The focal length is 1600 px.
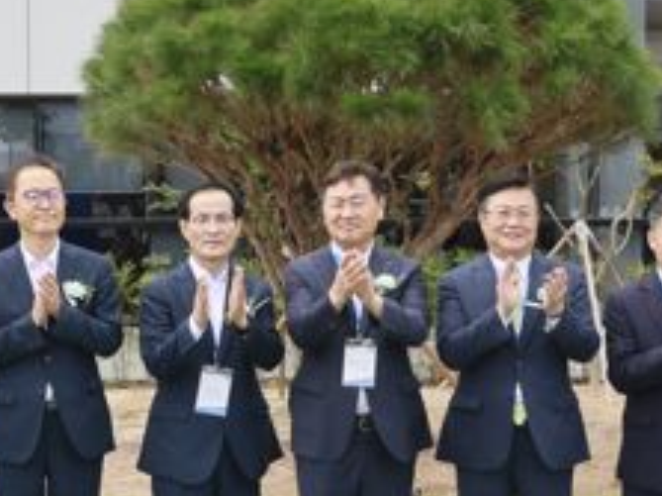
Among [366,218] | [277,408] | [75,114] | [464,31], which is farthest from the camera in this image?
[75,114]

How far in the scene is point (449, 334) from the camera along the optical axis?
194 inches

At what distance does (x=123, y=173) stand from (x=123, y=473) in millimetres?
7592

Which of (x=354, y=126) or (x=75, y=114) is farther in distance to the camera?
(x=75, y=114)

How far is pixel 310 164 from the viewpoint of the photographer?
7.70 metres

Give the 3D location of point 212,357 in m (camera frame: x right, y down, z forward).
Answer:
(-0.37, 0.34, 4.91)

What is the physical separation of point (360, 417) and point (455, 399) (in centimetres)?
31

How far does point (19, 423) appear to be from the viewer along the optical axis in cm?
488

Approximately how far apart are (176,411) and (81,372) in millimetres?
324

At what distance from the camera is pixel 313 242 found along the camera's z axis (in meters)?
7.99

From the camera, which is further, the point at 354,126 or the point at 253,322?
the point at 354,126

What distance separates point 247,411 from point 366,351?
1.39 ft

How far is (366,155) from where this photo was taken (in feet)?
24.6

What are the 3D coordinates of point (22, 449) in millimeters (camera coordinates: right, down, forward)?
(-959, 626, 4873)

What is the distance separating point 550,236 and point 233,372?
36.6 feet

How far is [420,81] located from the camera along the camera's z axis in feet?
23.1

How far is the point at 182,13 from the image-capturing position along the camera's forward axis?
23.8ft

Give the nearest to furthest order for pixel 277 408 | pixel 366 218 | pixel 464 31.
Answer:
1. pixel 366 218
2. pixel 464 31
3. pixel 277 408

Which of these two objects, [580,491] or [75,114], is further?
[75,114]

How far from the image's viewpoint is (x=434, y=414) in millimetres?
9143

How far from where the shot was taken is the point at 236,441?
4945mm

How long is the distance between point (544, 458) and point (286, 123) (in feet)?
9.37

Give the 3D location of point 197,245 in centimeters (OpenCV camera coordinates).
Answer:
(-41, -1, 489)
